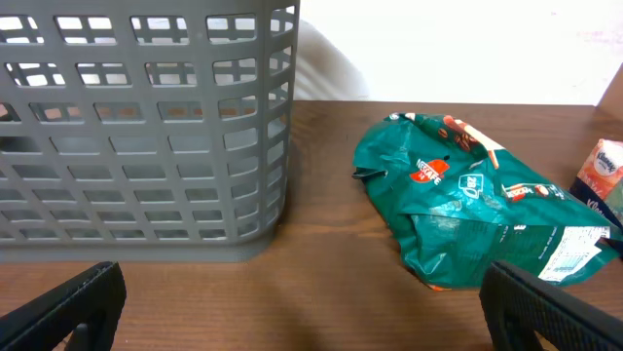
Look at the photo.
Comparing the spot at pixel column 326, row 327 with the spot at pixel column 198, row 18, the nearer to the camera is the spot at pixel column 198, row 18.
Seen from the camera, the spot at pixel column 163, row 332 lies at a depth of 25 centimetres.
In camera coordinates, the spot at pixel column 48, row 87 has a depth of 17 centimetres.
Of the spot at pixel column 337, row 245 and the spot at pixel column 340, row 172, the one nearer the lens is the spot at pixel column 337, row 245.
Looking through the camera, the spot at pixel column 506, row 85 is about 60 centimetres away.
distance from the spot at pixel column 198, row 18 to the spot at pixel column 340, row 172 is roughly 30 centimetres
Measured in 3D, the distance from the spot at pixel column 326, row 327 to the spot at pixel column 506, row 85 is 58 centimetres.
Taking depth into account, the spot at pixel column 48, row 87 and the spot at pixel column 337, row 245 are 26 centimetres apart.
